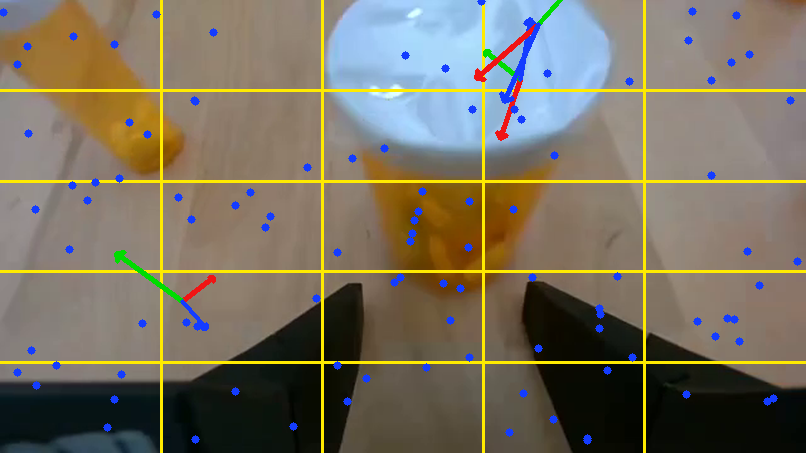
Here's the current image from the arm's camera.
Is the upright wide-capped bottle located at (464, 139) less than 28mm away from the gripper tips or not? no
